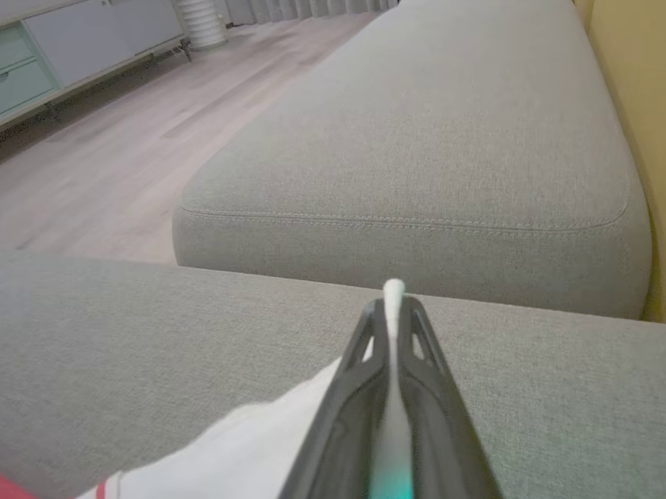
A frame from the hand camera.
Q: What's the depth to the surface at x=391, y=235 in feet?
A: 1.3 feet
Q: How far away from the viewer does the surface at x=179, y=9 sit in feet?
A: 9.2 feet
Q: The surface at x=250, y=55 vs the surface at x=357, y=79: how much deeper into the scene is the first in feet?
A: 6.8 feet
Q: Depth difference? the surface at x=82, y=75 vs. the surface at x=157, y=189. (Unit: feet)
A: 2.9 feet
Q: How far from the camera would you say the surface at x=263, y=370 is in feet?
A: 0.7 feet
Q: Estimate the distance that separates the surface at x=263, y=370 and the surface at x=157, y=189. (Unit: feet)
A: 4.3 feet
Q: how far the surface at x=391, y=235 from the surface at x=250, y=55
(Unit: feet)
A: 8.9 feet
